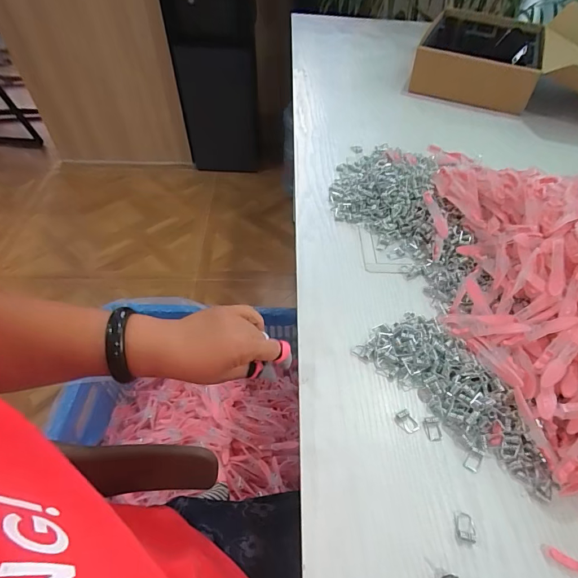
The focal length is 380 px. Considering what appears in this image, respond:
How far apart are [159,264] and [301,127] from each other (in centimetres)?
109.1

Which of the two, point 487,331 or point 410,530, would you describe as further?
point 487,331

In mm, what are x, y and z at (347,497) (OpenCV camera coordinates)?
(52, 184, 310)

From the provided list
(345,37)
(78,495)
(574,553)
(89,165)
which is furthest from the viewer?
(89,165)

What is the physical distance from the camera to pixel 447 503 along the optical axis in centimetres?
30.5

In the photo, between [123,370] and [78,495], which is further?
[123,370]

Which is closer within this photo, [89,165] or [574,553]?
[574,553]

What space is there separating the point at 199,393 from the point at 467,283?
24.20 inches

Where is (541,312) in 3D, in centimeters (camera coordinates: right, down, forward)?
(27.3, 2.7, 39.6)

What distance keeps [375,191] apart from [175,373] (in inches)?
16.53

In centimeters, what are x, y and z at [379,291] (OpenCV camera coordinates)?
(11.9, 0.7, 49.5)

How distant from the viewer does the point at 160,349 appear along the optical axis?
35.6cm

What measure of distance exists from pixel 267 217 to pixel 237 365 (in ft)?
5.157

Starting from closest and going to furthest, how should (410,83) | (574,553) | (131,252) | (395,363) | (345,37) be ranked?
(574,553), (395,363), (410,83), (345,37), (131,252)

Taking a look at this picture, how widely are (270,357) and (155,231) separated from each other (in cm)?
165.6

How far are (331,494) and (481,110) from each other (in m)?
0.976

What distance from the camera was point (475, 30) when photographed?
1171 mm

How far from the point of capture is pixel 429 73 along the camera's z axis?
0.961 metres

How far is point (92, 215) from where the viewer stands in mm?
1926

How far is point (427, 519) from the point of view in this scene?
296 millimetres

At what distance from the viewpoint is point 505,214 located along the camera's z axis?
1.713 feet

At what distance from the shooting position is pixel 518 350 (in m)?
0.382

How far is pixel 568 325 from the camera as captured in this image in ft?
1.231
